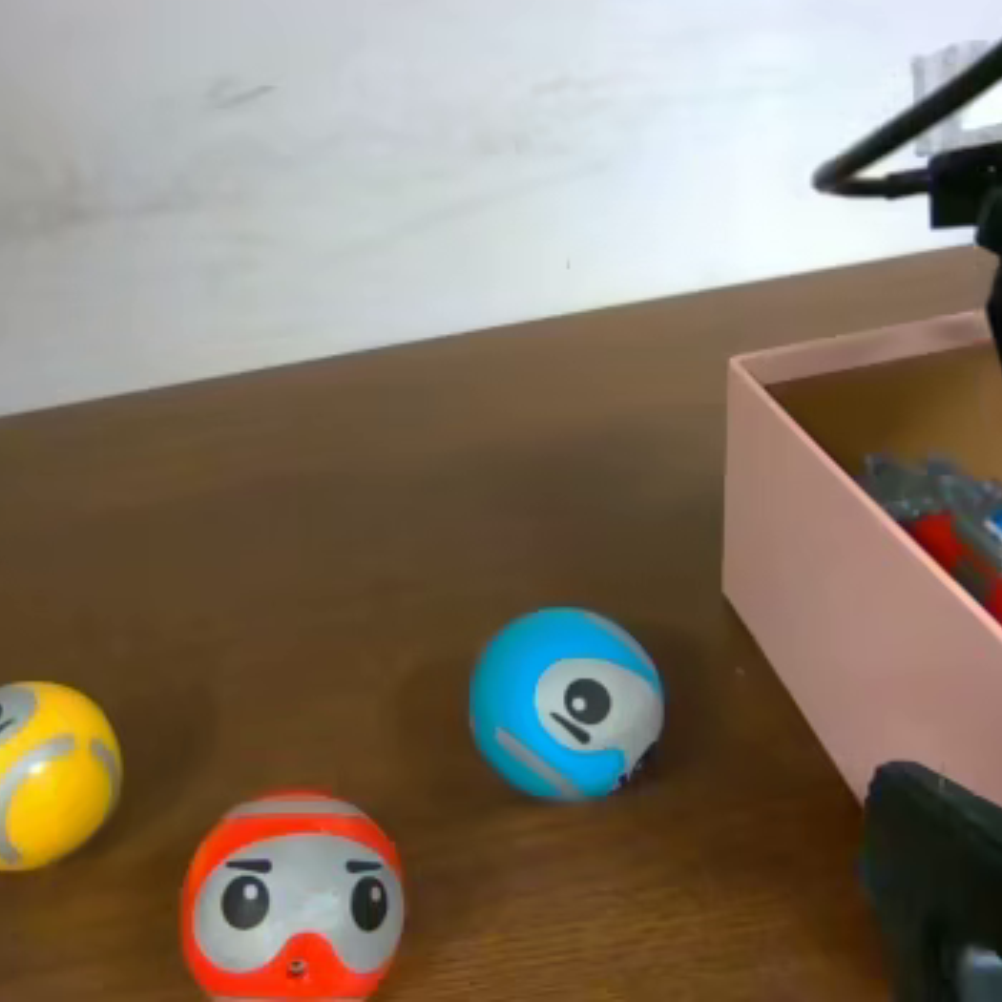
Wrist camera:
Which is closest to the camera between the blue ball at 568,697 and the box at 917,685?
The box.
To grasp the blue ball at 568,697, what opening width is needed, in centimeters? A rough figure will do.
6 cm.
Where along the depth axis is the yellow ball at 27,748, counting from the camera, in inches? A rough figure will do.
11 in.
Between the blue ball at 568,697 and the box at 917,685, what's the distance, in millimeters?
89 mm.
